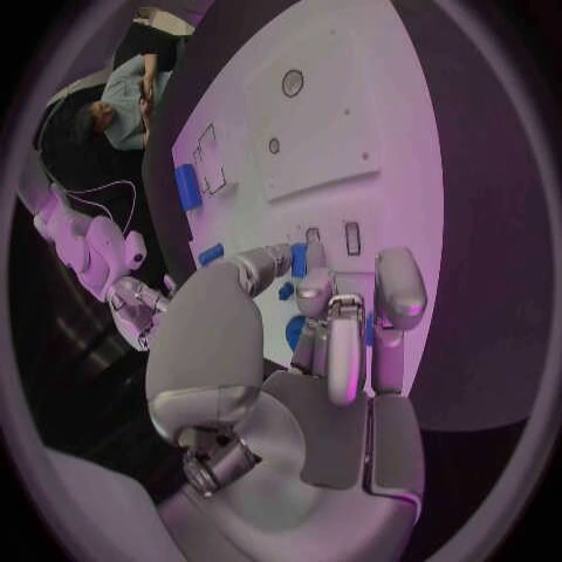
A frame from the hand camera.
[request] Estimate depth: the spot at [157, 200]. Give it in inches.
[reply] 16.3 inches
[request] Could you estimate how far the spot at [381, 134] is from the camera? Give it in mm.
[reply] 87 millimeters
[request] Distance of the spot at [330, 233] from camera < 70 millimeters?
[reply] no
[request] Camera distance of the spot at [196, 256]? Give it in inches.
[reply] 12.2 inches
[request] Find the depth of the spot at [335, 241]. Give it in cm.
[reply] 13.7 centimeters
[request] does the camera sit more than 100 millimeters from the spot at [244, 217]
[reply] yes
